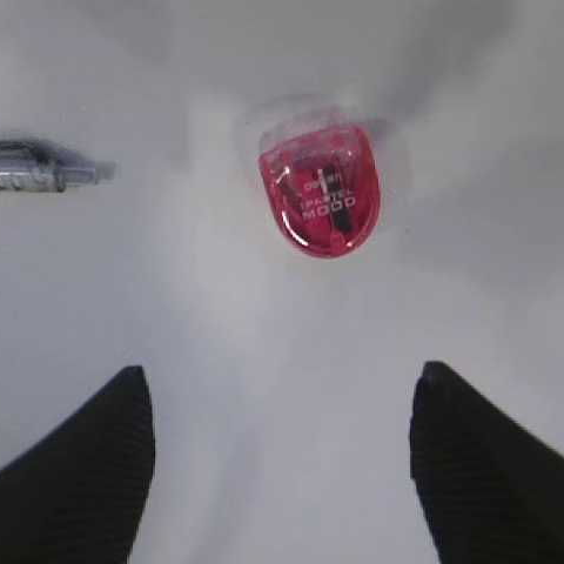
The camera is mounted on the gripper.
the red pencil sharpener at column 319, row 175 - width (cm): 3.5
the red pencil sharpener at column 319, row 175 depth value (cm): 18.4
